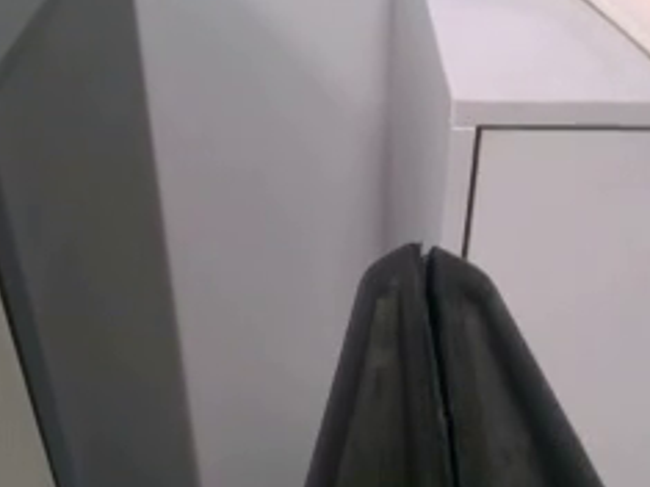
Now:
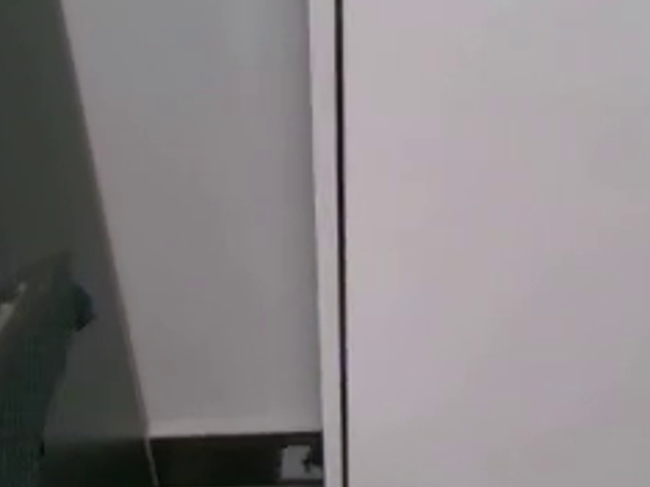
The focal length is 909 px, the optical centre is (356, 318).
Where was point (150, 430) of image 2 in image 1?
out of view
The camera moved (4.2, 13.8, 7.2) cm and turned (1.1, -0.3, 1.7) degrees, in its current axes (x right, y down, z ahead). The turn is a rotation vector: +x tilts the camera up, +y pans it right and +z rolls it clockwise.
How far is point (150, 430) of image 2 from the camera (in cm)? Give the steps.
In image 1: out of view, so can't triangulate
Estimated depth ≈ 66.3 cm
